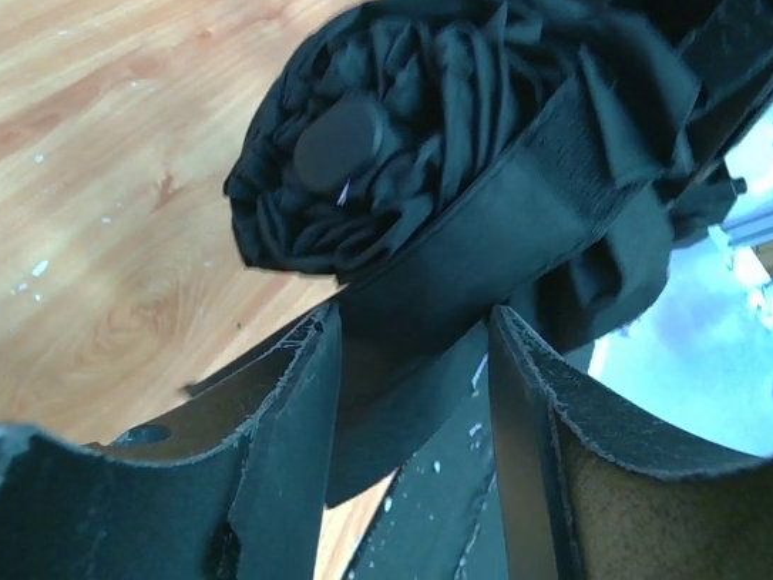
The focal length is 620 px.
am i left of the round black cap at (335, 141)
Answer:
no
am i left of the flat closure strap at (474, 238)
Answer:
yes
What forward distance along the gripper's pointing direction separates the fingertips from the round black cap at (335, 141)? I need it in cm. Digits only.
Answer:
1.8
